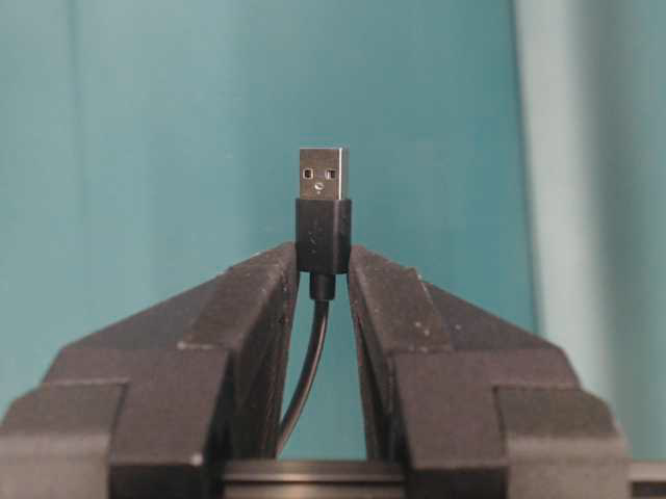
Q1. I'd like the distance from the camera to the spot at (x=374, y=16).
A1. 34.3 centimetres

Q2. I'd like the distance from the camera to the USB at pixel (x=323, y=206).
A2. 16.0 centimetres

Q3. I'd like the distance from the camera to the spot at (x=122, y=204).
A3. 30.0 centimetres

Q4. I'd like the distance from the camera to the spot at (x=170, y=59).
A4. 31.0 centimetres

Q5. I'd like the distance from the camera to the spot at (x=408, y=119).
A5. 35.3 centimetres

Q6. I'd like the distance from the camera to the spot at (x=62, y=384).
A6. 7.6 centimetres

